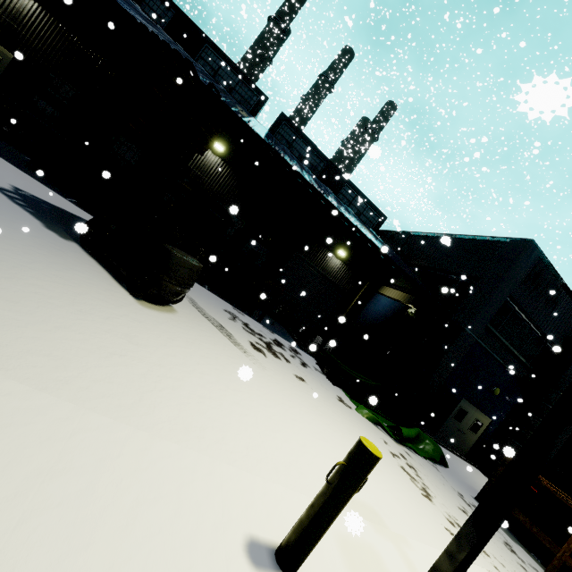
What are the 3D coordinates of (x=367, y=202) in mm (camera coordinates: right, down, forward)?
(6215, -6351, 21734)

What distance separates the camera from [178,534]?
1.95 m

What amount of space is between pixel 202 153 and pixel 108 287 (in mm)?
4271

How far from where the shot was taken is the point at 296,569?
7.32ft

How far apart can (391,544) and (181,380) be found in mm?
3322

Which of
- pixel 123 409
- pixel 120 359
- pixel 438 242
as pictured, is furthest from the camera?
pixel 438 242

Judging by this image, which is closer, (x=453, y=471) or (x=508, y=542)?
(x=508, y=542)

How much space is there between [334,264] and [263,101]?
447 inches

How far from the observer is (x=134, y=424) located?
2742 mm

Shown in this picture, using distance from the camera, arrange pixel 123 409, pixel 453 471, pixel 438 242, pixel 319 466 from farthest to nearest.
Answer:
1. pixel 438 242
2. pixel 453 471
3. pixel 319 466
4. pixel 123 409

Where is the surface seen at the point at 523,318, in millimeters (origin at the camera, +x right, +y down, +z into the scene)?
(11881, 1633, 14320)

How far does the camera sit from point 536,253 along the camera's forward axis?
43.3ft

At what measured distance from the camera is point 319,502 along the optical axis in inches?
89.0

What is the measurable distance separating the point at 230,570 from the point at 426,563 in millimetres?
3159

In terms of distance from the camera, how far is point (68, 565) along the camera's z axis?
57.5 inches

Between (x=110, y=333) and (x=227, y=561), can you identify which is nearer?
(x=227, y=561)

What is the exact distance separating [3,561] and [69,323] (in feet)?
8.66

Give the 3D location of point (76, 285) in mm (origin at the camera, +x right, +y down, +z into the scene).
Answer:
(-3249, -7, 4434)

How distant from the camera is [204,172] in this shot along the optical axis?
50.5 ft

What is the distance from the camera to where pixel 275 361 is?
8078 millimetres

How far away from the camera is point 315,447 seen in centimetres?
487

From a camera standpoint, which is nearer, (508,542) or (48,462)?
(48,462)

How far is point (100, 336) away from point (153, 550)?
2.63 m
